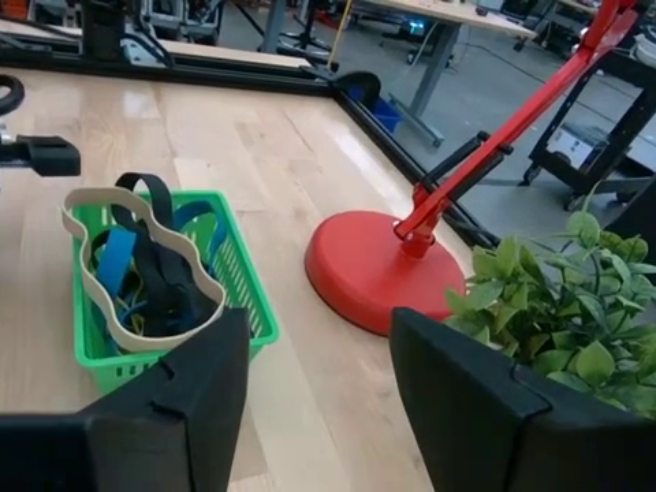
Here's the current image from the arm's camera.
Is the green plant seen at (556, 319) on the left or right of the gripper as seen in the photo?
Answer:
It's right for the green plant seen at (556, 319).
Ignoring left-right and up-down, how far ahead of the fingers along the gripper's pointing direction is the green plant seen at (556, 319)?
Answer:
0.116 m or so.
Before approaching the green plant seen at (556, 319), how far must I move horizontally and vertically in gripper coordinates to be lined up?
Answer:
The gripper should go 0.144 m right and 0.066 m down.
